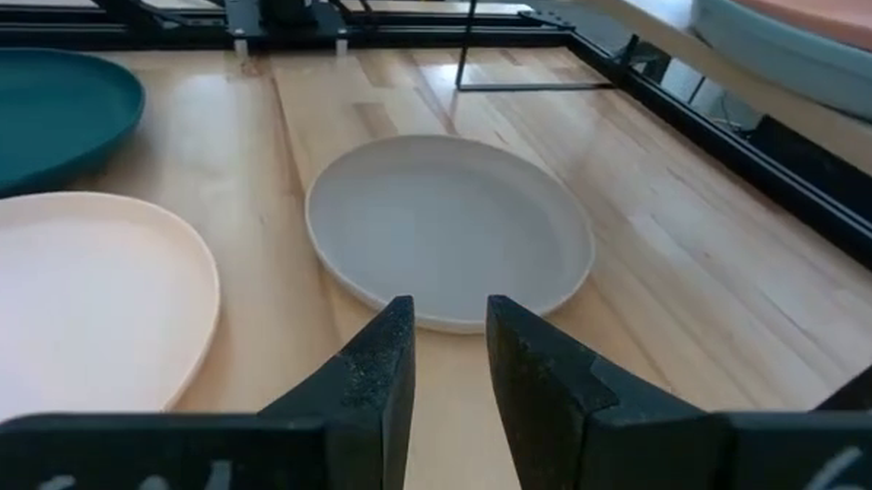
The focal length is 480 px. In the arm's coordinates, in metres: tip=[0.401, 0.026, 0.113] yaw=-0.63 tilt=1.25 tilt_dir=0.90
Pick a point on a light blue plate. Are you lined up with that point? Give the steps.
Light blue plate: pixel (764, 51)
Going straight down, the gripper lands: below the picture
Gap right in the picture ≈ 0.121 m
Gap up in the picture ≈ 0.108 m
Picture right, in the arm's axes = (cos(yaw), sin(yaw)) = (cos(-0.63), sin(-0.63)) = (0.808, -0.589)
Picture up, in the arm's axes = (-sin(yaw), cos(yaw)) = (0.589, 0.808)
Move = gap right * picture right + gap up * picture up = 0.121 * (0.808, -0.589) + 0.108 * (0.589, 0.808) = (0.161, 0.016) m
Target = tip + move = (0.401, 0.026) + (0.161, 0.016) = (0.562, 0.042) m
Length of the move = sqrt(0.161^2 + 0.016^2) = 0.162 m
Lined up (within 0.02 m)? 0.162 >= 0.02, so no
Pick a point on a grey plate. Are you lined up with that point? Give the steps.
Grey plate: pixel (449, 229)
Going straight down, the gripper lands: below the picture
Gap right in the picture ≈ 0.028 m
Gap up in the picture ≈ 0.180 m
Picture right, in the arm's axes = (cos(yaw), sin(yaw)) = (cos(-0.63), sin(-0.63)) = (0.808, -0.589)
Picture up, in the arm's axes = (-sin(yaw), cos(yaw)) = (0.589, 0.808)
Move = gap right * picture right + gap up * picture up = 0.028 * (0.808, -0.589) + 0.180 * (0.589, 0.808) = (0.129, 0.129) m
Target = tip + move = (0.401, 0.026) + (0.129, 0.129) = (0.530, 0.155) m
Length of the move = sqrt(0.129^2 + 0.129^2) = 0.182 m
Lined up (within 0.02 m)? 0.182 >= 0.02, so no
